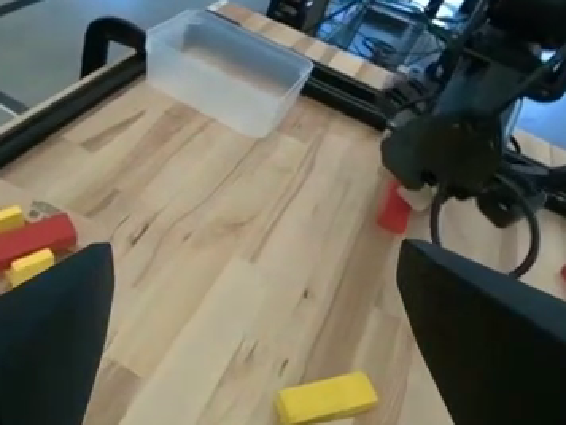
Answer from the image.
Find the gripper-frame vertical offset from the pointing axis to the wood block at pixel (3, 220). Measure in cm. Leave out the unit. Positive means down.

11.7

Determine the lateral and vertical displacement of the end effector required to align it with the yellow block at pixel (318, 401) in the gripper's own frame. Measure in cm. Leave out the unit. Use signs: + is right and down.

(6.8, 22.3)

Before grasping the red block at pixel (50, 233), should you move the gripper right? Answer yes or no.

no

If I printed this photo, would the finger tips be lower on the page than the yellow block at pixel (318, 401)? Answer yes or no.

no

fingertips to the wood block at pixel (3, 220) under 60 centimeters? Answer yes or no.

yes

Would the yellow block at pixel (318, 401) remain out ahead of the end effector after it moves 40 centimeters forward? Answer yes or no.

no

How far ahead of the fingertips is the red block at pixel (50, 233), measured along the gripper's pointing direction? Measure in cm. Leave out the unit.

27.2

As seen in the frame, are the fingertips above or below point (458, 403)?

above

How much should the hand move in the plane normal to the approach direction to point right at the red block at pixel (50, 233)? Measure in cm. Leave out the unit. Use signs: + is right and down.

(-13.7, 12.7)

